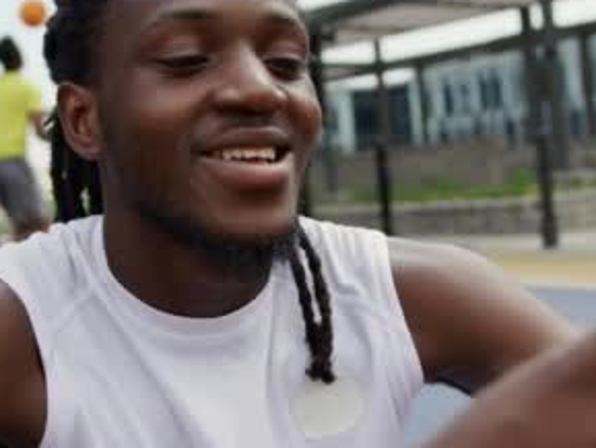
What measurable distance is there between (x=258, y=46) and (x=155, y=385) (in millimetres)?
451

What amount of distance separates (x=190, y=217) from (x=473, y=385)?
1.63 feet

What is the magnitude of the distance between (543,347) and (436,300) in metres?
0.16

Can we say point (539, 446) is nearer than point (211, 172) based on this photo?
Yes

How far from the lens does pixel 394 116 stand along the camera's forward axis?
22.7 meters

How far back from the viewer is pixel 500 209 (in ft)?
37.6

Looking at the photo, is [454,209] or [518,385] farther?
[454,209]

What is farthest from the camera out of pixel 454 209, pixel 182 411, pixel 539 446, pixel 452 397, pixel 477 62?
pixel 477 62

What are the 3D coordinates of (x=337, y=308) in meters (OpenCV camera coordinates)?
(0.05, 0.12, 1.45)

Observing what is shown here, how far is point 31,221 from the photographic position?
6740 mm

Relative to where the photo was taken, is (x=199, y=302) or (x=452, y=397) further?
(x=452, y=397)

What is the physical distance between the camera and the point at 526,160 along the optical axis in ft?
55.0

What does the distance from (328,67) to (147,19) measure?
1772 centimetres

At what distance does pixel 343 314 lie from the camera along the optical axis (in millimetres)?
1441

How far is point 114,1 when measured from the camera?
1430 millimetres

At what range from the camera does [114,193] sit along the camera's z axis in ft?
4.69

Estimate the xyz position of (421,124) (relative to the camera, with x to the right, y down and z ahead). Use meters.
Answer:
(2.59, -2.08, 21.73)

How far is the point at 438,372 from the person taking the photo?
4.89 feet

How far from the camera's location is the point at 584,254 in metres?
8.65

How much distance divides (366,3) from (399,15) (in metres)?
1.58

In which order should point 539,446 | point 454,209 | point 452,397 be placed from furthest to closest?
point 454,209, point 452,397, point 539,446

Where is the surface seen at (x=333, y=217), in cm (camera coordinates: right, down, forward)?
(47, -8, 1392)

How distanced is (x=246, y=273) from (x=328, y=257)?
21cm
